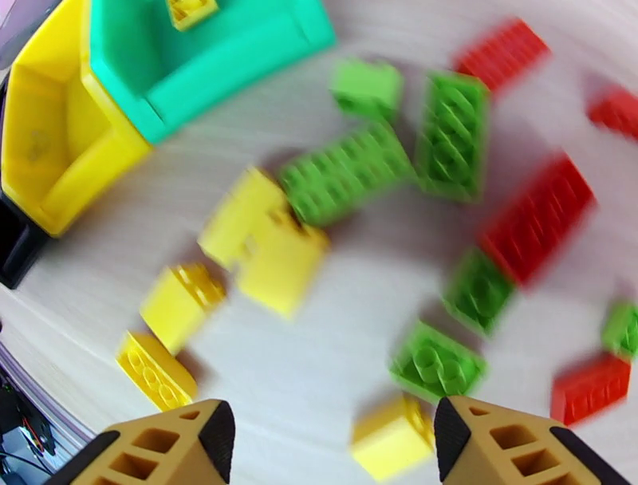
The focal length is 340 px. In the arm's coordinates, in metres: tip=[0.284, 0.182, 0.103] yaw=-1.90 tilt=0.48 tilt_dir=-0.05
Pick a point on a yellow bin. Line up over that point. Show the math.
Yellow bin: at (69, 142)
Spot straight below the gripper: (357, 335)
Gap right in the image ≈ -0.248 m
Gap up in the image ≈ 0.147 m
Image right, in the arm's axes = (cos(yaw), sin(yaw)) = (cos(-1.90), sin(-1.90)) = (-0.323, -0.946)
Image up, in the arm's axes = (-sin(yaw), cos(yaw)) = (0.946, -0.323)
Move = gap right · image right + gap up · image up = -0.248 · (-0.323, -0.946) + 0.147 · (0.946, -0.323) = (0.219, 0.187) m
New position = tip + move = (0.284, 0.182) + (0.219, 0.187) = (0.503, 0.369) m
Distance to move = √(0.219² + 0.187²) = 0.288 m
Lined up before the move (within 0.02 m)? 0.288 ≥ 0.02, so no
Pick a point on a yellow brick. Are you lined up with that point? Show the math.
Yellow brick: at (393, 438)
Spot straight below the gripper: (357, 335)
Gap right in the image ≈ 0.022 m
Gap up in the image ≈ -0.051 m
Image right, in the arm's axes = (cos(yaw), sin(yaw)) = (cos(-1.90), sin(-1.90)) = (-0.323, -0.946)
Image up, in the arm's axes = (-sin(yaw), cos(yaw)) = (0.946, -0.323)
Move = gap right · image right + gap up · image up = 0.022 · (-0.323, -0.946) + (-0.051) · (0.946, -0.323) = (-0.055, -0.004) m
New position = tip + move = (0.284, 0.182) + (-0.055, -0.004) = (0.229, 0.178) m
Distance to move = √((-0.055)² + (-0.004)²) = 0.055 m
Lined up (within 0.02 m)? 0.055 ≥ 0.02, so no
